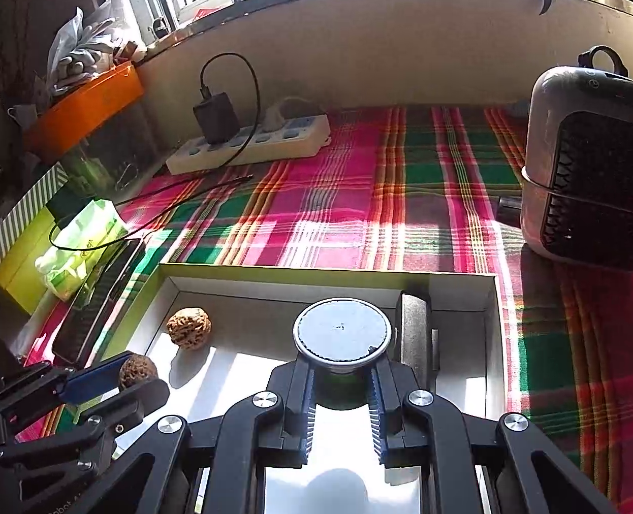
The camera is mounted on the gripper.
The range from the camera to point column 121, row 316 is 10.1 in.
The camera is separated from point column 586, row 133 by 4.2 in.
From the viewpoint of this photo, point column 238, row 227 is 11.4 in away.
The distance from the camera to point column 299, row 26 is 14.3 in.
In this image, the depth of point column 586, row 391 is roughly 4.4 in.
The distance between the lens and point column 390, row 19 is 12.7 in.
